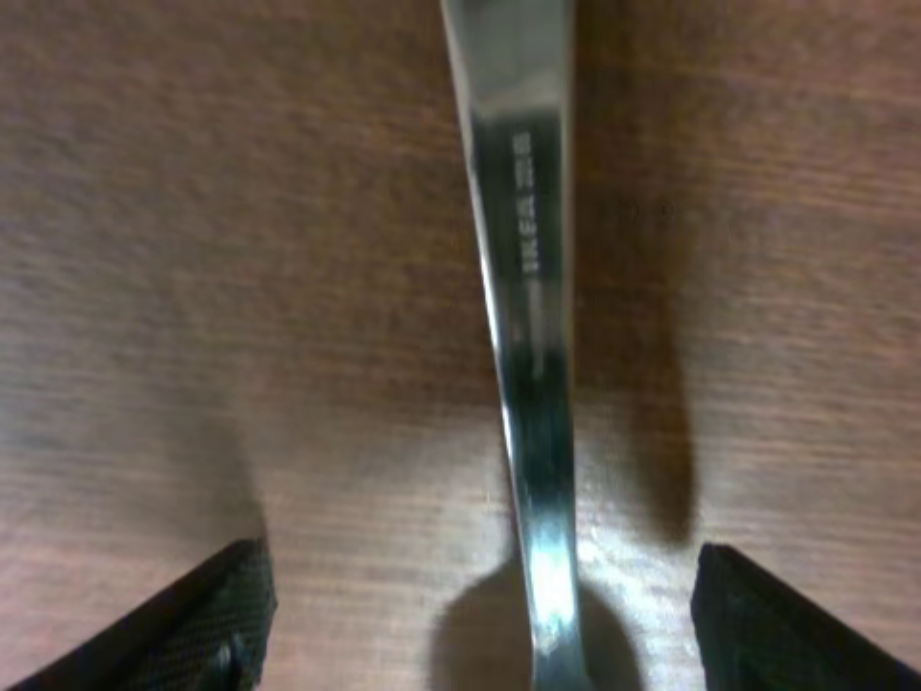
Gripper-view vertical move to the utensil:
up
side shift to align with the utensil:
4mm to the right
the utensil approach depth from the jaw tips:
16mm
